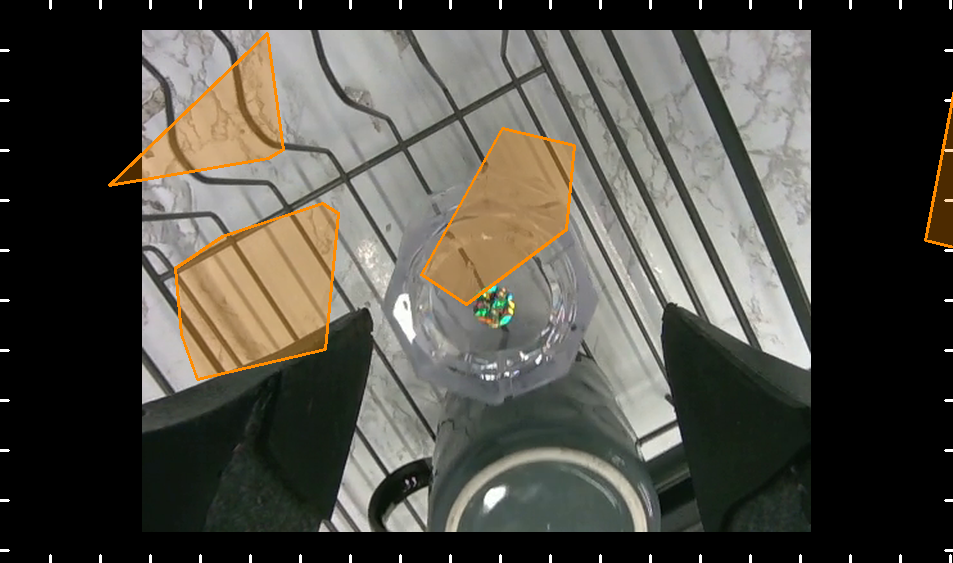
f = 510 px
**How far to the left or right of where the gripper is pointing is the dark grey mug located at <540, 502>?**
0.8cm right.

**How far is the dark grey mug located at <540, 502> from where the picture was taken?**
Approximately 17.1cm.

